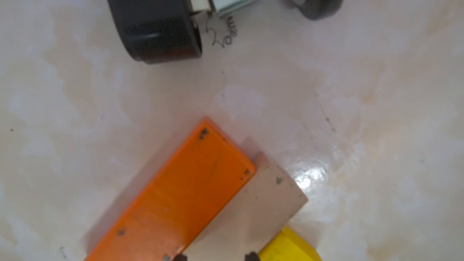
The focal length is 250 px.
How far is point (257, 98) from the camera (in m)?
0.109
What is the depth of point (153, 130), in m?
0.111
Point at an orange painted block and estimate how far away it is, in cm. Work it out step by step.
Location: (203, 175)
Edge pixels: (137, 196), (191, 242)
Span in the image = √((191 - 137)² + (242 - 196)²) = 71 px
Actual span ≈ 2.9 cm
Distance = focal length · actual span / span in the image = 250 · 2.9 / 71 = 10.2 cm
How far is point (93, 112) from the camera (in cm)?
11.0
